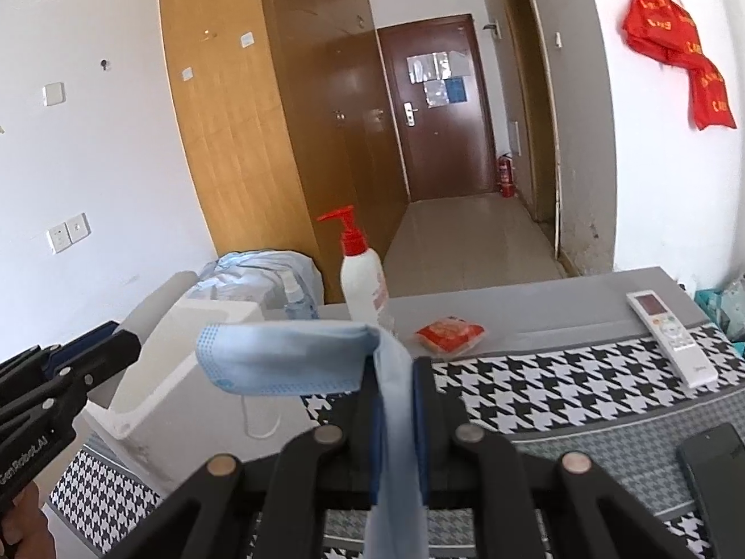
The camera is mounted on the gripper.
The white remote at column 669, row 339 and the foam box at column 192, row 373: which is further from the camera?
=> The white remote
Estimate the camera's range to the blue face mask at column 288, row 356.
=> 11.7 centimeters
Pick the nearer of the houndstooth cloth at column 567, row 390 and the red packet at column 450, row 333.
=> The houndstooth cloth
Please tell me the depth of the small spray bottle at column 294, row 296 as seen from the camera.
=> 44.2 centimeters
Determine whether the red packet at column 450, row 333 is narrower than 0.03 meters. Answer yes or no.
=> No
